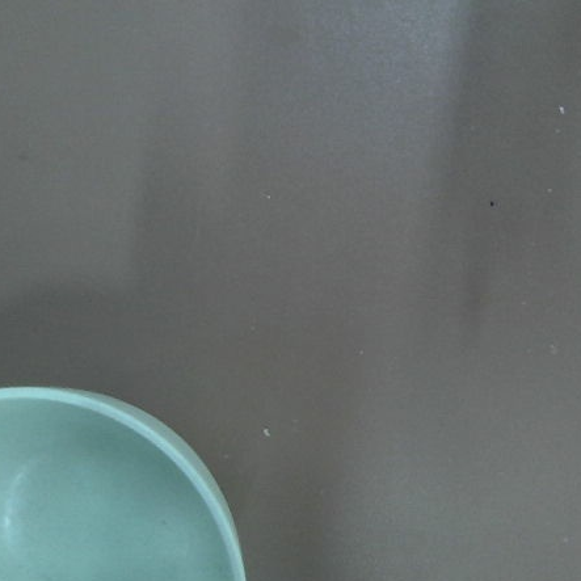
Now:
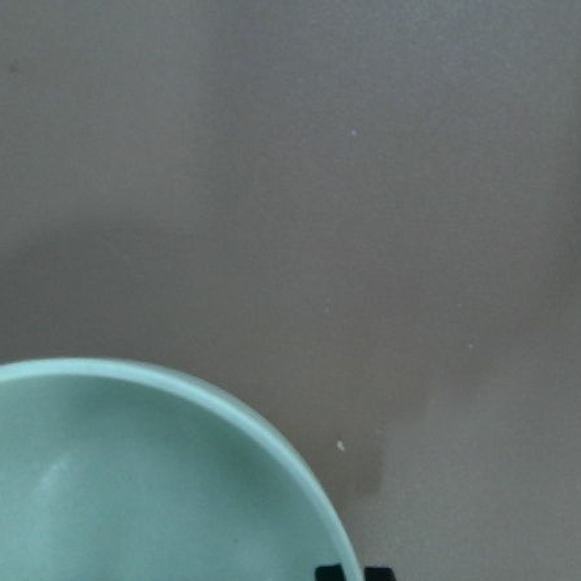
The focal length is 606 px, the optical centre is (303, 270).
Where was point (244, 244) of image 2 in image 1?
[190, 280]
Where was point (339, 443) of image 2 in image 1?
[265, 430]
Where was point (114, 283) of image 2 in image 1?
[93, 311]
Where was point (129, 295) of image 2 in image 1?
[104, 320]
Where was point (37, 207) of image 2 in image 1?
[36, 256]
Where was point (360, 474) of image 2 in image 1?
[281, 454]
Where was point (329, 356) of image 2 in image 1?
[256, 363]
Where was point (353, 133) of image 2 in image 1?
[268, 196]
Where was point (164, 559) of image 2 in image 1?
[131, 526]
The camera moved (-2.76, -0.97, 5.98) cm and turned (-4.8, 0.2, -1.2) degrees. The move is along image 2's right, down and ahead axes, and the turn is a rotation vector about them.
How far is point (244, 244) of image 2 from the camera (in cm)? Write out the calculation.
Match in image 1: (190, 280)
Lens distortion: small
With the camera's turn undone = (190, 280) rotated by (4.8, -0.2, 1.2) degrees = (188, 227)
Disparity in x = 188 - 244 = -56 px
Pixels from centre = 188 - 303 = -115 px
Depth = (focal length · move right - pixels from centre · move ahead) / disparity = (606 · (-2.76) - (-115) · 5.98) / (-56) = (-1672.56 - (-687.7)) / (-56) = -984.86 / (-56) = 17.6 cm
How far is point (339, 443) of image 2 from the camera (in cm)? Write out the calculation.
Match in image 1: (265, 430)
Lens distortion: small
With the camera's turn undone = (265, 430) rotated by (4.8, -0.2, 1.2) degrees = (261, 376)
Disparity in x = 261 - 339 = -78 px
Pixels from centre = 261 - 303 = -42 px
Depth = (focal length · move right - pixels from centre · move ahead) / disparity = (606 · (-2.76) - (-42) · 5.98) / (-78) = (-1672.56 - (-251.16)) / (-78) = -1421.4 / (-78) = 18.2 cm
